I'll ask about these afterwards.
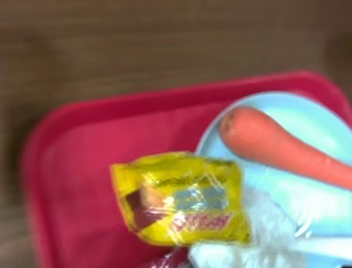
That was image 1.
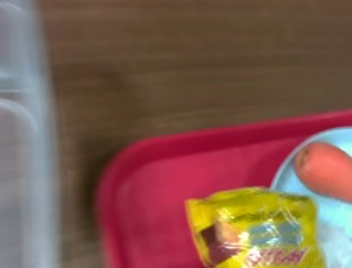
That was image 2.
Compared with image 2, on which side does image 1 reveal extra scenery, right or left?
Right.
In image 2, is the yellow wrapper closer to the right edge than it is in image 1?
Yes.
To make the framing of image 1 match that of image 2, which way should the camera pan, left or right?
Left.
